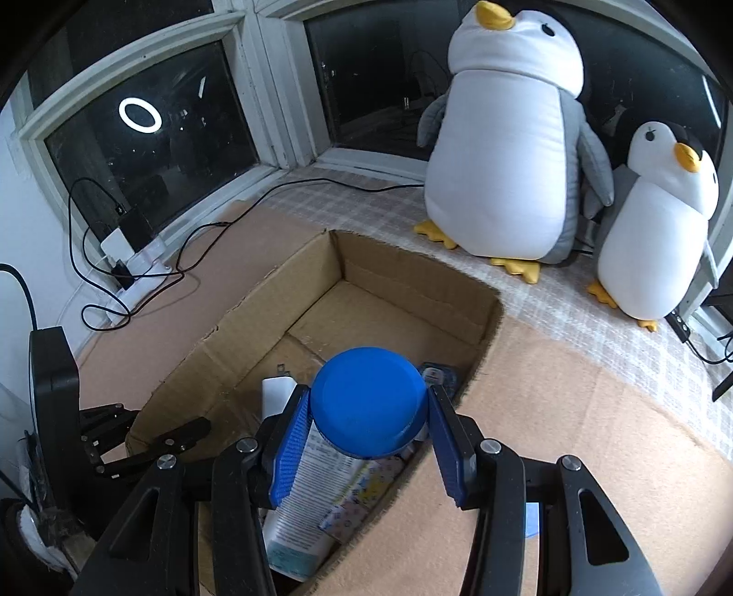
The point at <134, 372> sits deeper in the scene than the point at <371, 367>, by 14 cm.
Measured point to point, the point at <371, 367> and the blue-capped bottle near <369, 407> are 2 cm apart.
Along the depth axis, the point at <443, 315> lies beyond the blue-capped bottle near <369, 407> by 12 cm.
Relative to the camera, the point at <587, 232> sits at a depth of 27 cm.
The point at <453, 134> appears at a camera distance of 22 cm.
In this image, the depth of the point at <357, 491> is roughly 14 cm.
